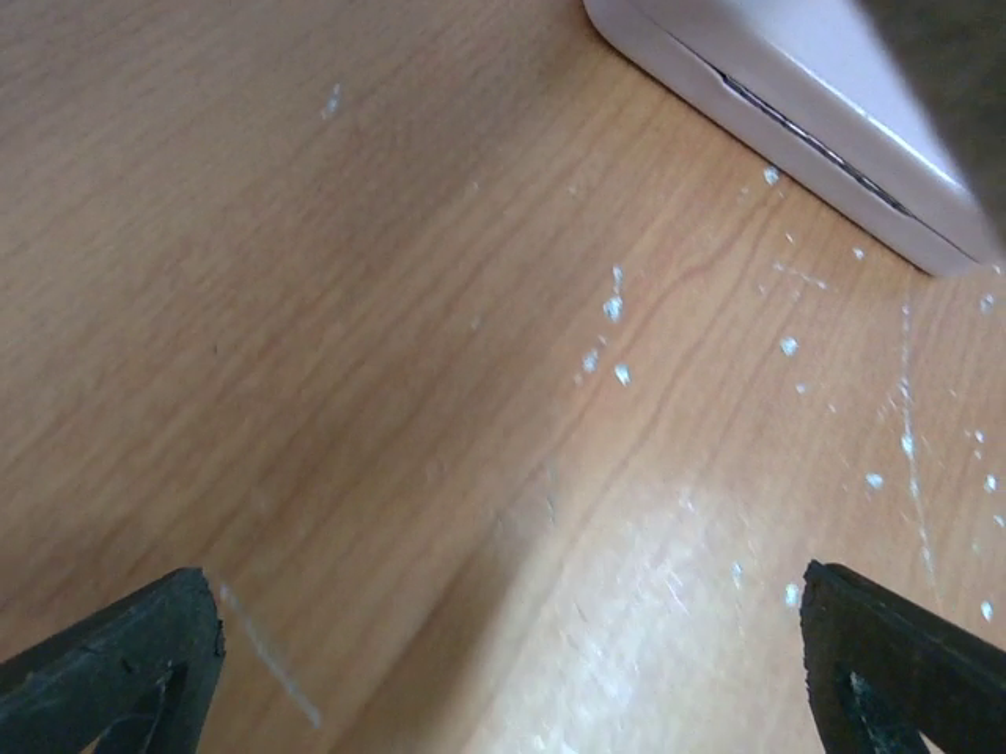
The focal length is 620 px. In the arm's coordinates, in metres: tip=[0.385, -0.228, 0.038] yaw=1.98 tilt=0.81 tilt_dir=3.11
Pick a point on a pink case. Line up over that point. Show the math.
Pink case: at (797, 77)
Spot straight below the gripper: (448, 595)
Gap right in the image ≈ 0.084 m
Gap up in the image ≈ 0.128 m
Image right, in the arm's axes = (cos(yaw), sin(yaw)) = (cos(1.98), sin(1.98)) = (-0.398, 0.917)
Image up, in the arm's axes = (-sin(yaw), cos(yaw)) = (-0.917, -0.398)
Move = gap right × image right + gap up × image up = 0.084 × (-0.398, 0.917) + 0.128 × (-0.917, -0.398) = (-0.151, 0.026) m
Target = tip + move = (0.385, -0.228) + (-0.151, 0.026) = (0.234, -0.202) m
Distance to move = √((-0.151)² + 0.026²) = 0.153 m
Already lined up (within 0.02 m)? 0.153 ≥ 0.02, so no
